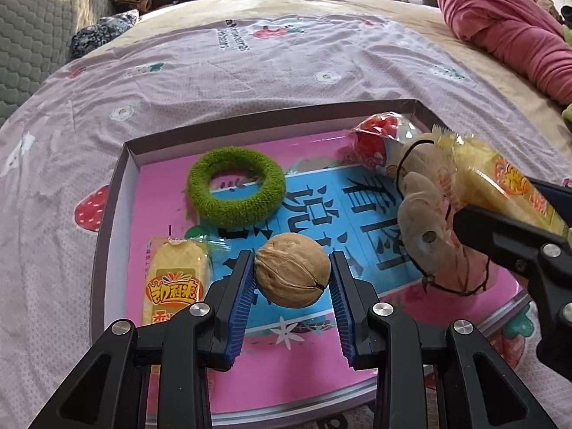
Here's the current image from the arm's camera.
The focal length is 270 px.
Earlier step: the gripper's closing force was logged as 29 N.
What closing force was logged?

29 N

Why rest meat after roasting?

Resting lets the juices settle, so less is lost when the meat is cut.

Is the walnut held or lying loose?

The walnut is held between the gripper's two fingers.

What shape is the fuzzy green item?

A ring

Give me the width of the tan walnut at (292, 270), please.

3.1 cm.

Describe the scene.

A black gripper is over a shallow box with a pink and blue printed inside, set on a patterned cloth. Around it are a walnut, a fuzzy green item and snacks in yellow wrappers. A pink cloth is bunched up at the upper right.

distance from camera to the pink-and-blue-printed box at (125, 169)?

19.9 cm.

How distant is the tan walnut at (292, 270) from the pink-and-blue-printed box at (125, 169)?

18.2 cm.

